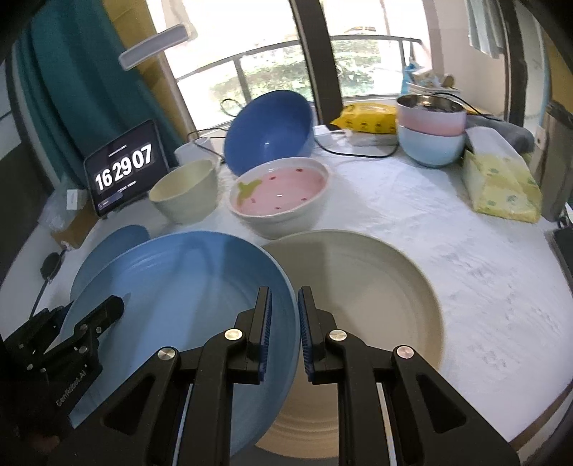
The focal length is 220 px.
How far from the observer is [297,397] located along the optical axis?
12.7 cm

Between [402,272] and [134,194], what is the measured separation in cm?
55.7

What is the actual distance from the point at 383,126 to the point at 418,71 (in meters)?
0.16

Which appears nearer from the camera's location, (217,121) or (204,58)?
(204,58)

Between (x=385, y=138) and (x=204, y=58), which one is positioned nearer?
(x=385, y=138)

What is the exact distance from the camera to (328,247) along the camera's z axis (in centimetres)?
20.8

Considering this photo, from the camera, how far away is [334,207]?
27.3 cm

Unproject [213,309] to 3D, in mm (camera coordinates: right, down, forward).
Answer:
(-54, 57, 156)

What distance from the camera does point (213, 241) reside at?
6.69 inches

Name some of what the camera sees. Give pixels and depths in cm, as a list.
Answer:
- cream plate [376,293]: 17.6 cm
- ridged blue plate [178,305]: 16.1 cm

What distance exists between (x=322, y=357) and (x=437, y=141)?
0.31 m

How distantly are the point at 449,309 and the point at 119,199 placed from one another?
2.114 feet

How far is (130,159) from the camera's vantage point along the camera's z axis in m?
0.42

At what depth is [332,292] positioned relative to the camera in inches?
7.41

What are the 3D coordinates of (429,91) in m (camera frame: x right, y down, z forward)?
(0.277, -0.270, 0.283)

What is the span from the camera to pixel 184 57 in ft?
4.26

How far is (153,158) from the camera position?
17.25 inches

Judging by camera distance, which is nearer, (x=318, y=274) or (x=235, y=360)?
(x=235, y=360)
